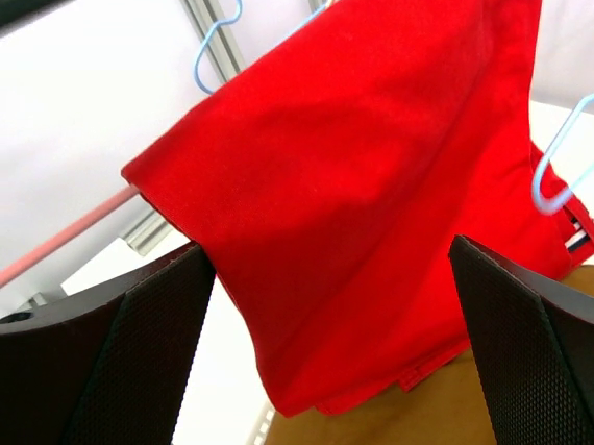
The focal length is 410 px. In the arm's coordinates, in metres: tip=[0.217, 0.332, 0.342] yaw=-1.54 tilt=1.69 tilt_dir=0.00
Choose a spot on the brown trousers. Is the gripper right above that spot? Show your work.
Brown trousers: pixel (443, 413)
Where the gripper would land: (403, 405)
Offset right in the picture ~ 0.024 m
Offset up in the picture ~ -0.010 m
Picture right, in the arm's axes = (cos(yaw), sin(yaw)) = (cos(-1.54), sin(-1.54)) = (0.031, -1.000)
Picture up, in the arm's axes = (-sin(yaw), cos(yaw)) = (1.000, 0.031)
Move = offset right * picture right + offset up * picture up = 0.024 * (0.031, -1.000) + (-0.010) * (1.000, 0.031) = (-0.009, -0.024) m
Goal = tip + move = (0.217, 0.332) + (-0.009, -0.024) = (0.208, 0.308) m
Distance to move = sqrt((-0.009)**2 + (-0.024)**2) = 0.026 m
Lined up (within 0.02 m)? 0.026 >= 0.02, so no
